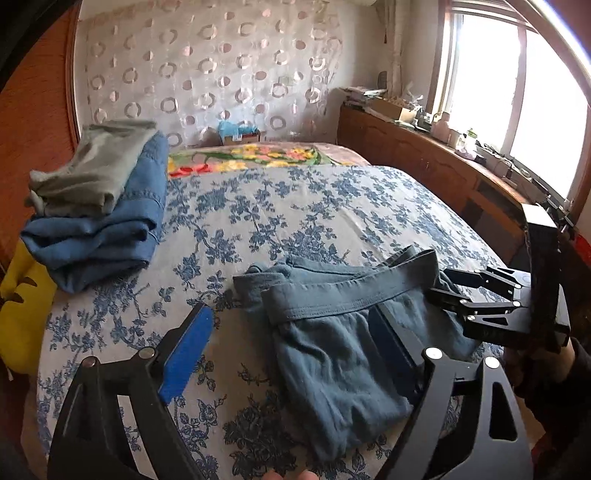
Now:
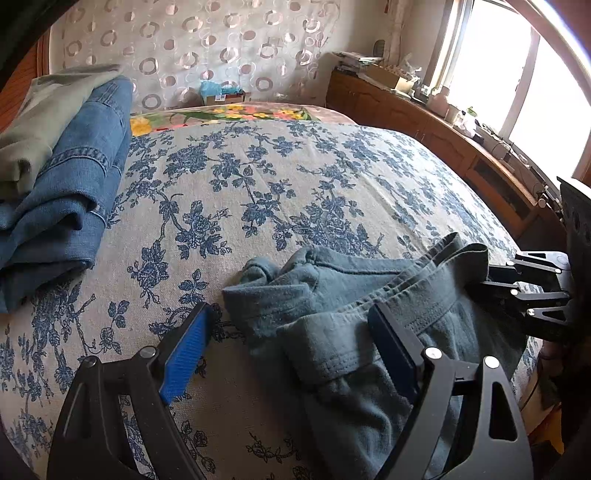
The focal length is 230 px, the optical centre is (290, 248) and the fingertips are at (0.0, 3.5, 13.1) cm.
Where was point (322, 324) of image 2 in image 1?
[283, 289]
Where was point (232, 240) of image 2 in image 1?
[242, 254]
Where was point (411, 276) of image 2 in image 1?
[362, 274]
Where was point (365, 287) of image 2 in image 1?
[328, 280]
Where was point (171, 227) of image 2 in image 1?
[202, 245]
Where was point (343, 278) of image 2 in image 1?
[312, 274]
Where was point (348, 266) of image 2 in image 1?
[318, 268]
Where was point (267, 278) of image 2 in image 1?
[260, 274]
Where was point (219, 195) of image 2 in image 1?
[234, 226]
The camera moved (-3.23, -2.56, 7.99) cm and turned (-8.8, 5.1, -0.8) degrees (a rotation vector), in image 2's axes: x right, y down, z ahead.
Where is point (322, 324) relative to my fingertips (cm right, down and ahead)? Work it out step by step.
Match in image 1: (283, 289)
Lens distortion: small
Corrected for the turn = (283, 289) rotated by (8.8, -5.1, 0.8) degrees = (262, 253)
Disparity in y = 253 - 324 = -71 px
Pixels from centre = 253 - 248 = 5 px
Depth = (focal length * move down - pixels from centre * move ahead) / disparity = (230 * (-2.56) - 5 * 7.99) / (-71) = (-588.8 - 39.95) / (-71) = -628.75 / (-71) = 8.9 cm
Right of the camera: about 1.3 cm
Down from the camera: about 3.1 cm
Offset = (right, down, depth) - fingertips = (1.3, 3.1, 8.9) - (0.0, 3.5, 13.1) = (1.3, -0.4, -4.2) cm
Between the fingers? maybe
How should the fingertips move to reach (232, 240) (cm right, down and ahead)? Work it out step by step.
Match in image 1: (242, 254)
Lens distortion: small
Corrected for the turn = (242, 254) rotated by (8.8, -5.1, 0.8) degrees = (220, 217)
Disparity in y = 217 - 240 = -23 px
Pixels from centre = 217 - 248 = -31 px
Depth = (focal length * move down - pixels from centre * move ahead) / disparity = (230 * (-2.56) - (-31) * 7.99) / (-23) = (-588.8 - (-247.69)) / (-23) = -341.11 / (-23) = 14.8 cm
Right of the camera = (x - centre x) * depth / focal length = (232 - 290) * 14.8 / 230 = -3.7 cm
Down from the camera = (y - centre y) * depth / focal length = (240 - 248) * 14.8 / 230 = -0.5 cm
Offset = (right, down, depth) - fingertips = (-3.7, -0.5, 14.8) - (0.0, 3.5, 13.1) = (-3.7, -4.0, 1.7) cm
Between the fingers? no
